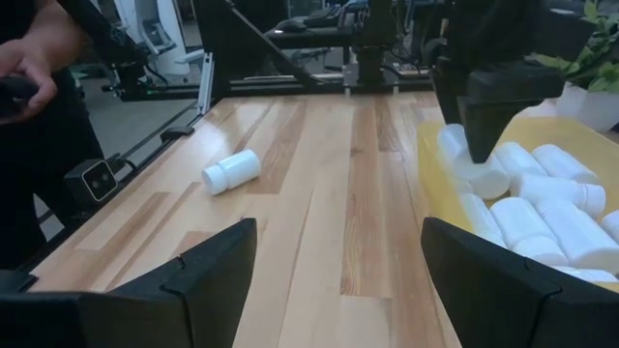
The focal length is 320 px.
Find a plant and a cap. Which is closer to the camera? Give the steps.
Plant: pixel (592, 72), depth ≈ 44.0 cm
Cap: pixel (214, 174), depth ≈ 39.3 cm
Comparison: 39.3 < 44.0
Closer: cap
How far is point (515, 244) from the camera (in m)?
0.26
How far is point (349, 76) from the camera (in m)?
0.71
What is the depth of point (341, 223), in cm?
34.6
